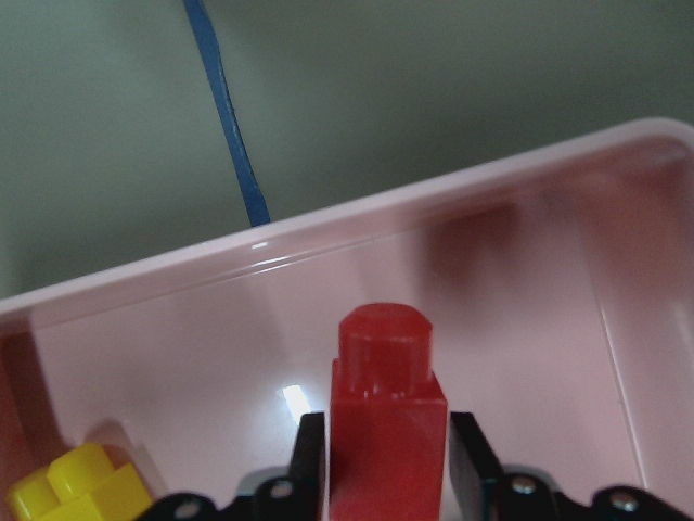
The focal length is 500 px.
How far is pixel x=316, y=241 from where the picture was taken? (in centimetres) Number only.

19.4

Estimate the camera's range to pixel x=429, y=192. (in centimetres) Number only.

12.5

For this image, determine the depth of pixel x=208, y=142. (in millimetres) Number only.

248

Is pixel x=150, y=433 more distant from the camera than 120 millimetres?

yes

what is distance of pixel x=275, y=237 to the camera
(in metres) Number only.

0.140

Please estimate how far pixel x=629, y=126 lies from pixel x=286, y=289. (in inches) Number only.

6.5

